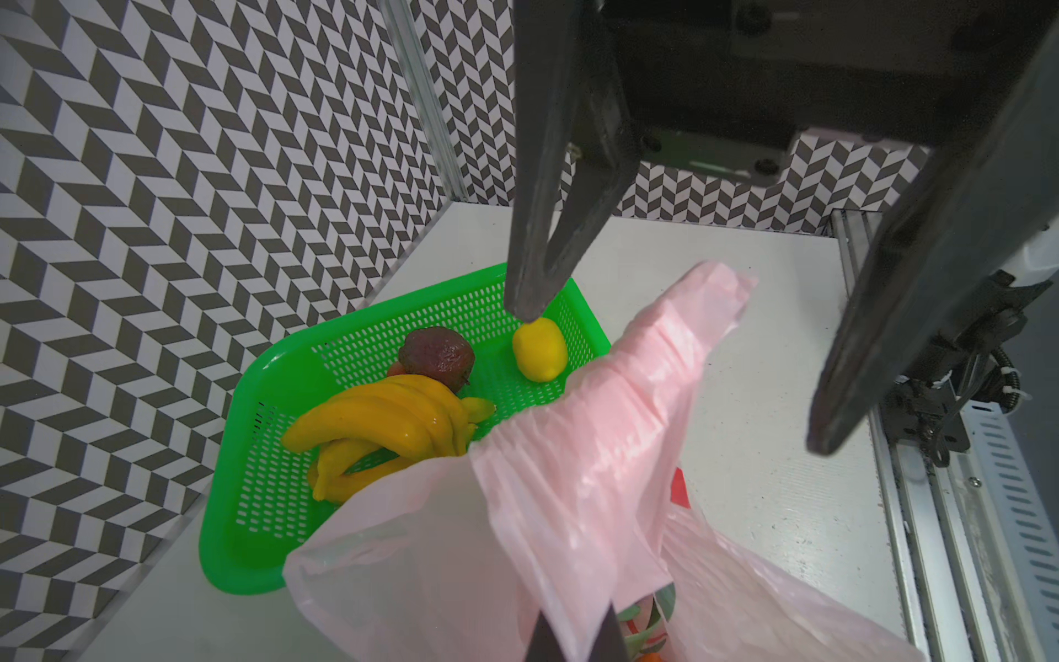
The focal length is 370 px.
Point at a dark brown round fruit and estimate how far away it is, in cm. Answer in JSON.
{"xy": [436, 352], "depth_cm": 42.0}
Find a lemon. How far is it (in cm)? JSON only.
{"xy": [538, 343], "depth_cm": 43.2}
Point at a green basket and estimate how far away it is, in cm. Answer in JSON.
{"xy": [262, 511], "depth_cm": 34.1}
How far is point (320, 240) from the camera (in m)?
0.54
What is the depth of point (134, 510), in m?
0.39
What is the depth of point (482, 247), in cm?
64.9
